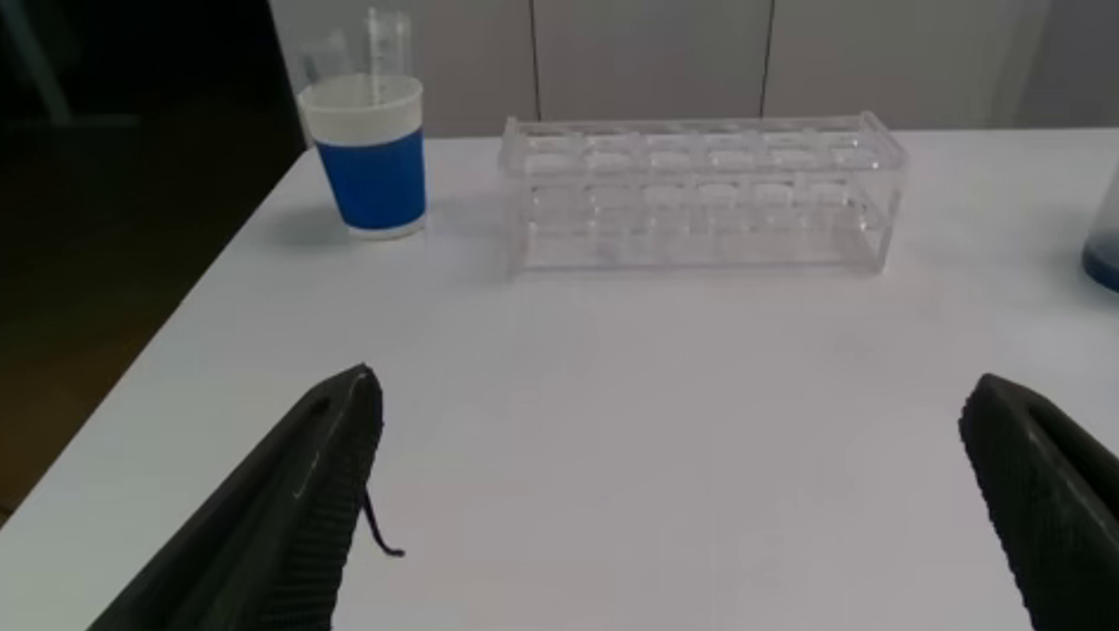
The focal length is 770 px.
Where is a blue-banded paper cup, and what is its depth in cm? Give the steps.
Pixel: (364, 114)
Opposite edges: (360, 74), (366, 236)
Size in pixels = sqrt((366 - 360)**2 + (236 - 74)**2) = 162 px
Actual size ~ 10.3 cm
Depth = focal length * actual size / size in pixels = 770 * 10.3 / 162 = 49.0 cm
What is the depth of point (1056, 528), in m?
0.095
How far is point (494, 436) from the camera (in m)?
0.370
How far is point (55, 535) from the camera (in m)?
0.327
